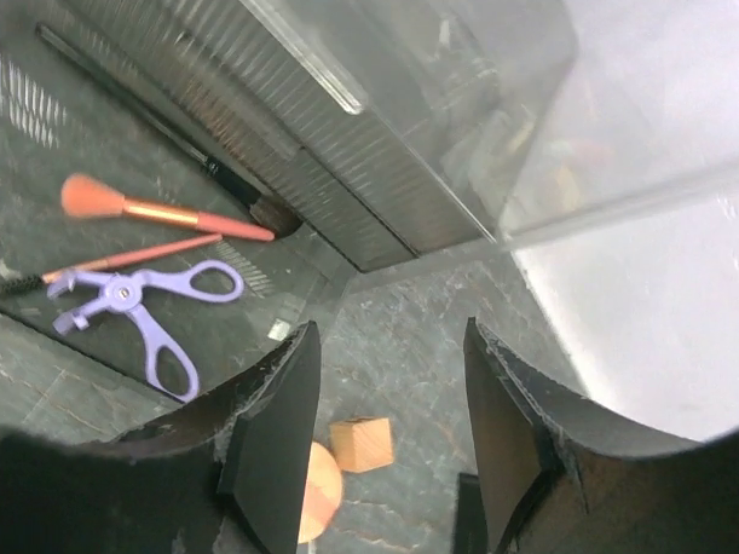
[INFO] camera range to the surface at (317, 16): 201mm
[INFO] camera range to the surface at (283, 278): 356mm
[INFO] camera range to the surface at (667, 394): 507mm
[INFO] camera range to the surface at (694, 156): 383mm
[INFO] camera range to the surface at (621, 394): 542mm
